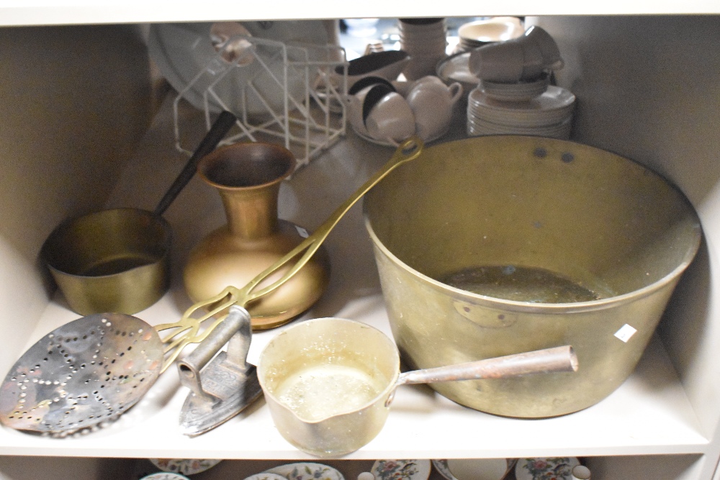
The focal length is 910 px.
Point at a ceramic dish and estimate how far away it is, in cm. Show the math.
Position in the image: (204, 55)
Edges: (155, 62), (327, 42)
Size in pixels = sqrt((327 - 155)**2 + (62 - 42)**2) = 173 px
Actual size ~ 25.3 cm
Distance = focal length * actual size / size in pixels = 910 * 25.3 / 173 = 133.1 cm
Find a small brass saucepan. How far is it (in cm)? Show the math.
Position in the image: (361, 381)
Edges: (263, 391), (577, 359)
Size in pixels = sqrt((577 - 263)**2 + (391 - 359)**2) = 316 px
Actual size ~ 30.5 cm
Distance = focal length * actual size / size in pixels = 910 * 30.5 / 316 = 87.8 cm
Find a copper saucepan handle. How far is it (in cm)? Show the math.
Position in the image: (496, 367)
Edges: (395, 383), (577, 357)
Size in pixels = sqrt((577 - 395)**2 + (383 - 357)**2) = 184 px
Actual size ~ 15.7 cm
Distance = focal length * actual size / size in pixels = 910 * 15.7 / 184 = 77.6 cm
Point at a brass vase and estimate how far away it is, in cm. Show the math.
Position in the image: (253, 234)
Edges: (236, 144), (269, 327)
Size in pixels = sqrt((269 - 236)**2 + (327 - 144)**2) = 186 px
Actual size ~ 19.6 cm
Distance = focal length * actual size / size in pixels = 910 * 19.6 / 186 = 95.9 cm
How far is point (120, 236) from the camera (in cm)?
105.9
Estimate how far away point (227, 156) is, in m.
0.972
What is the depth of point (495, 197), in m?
1.075
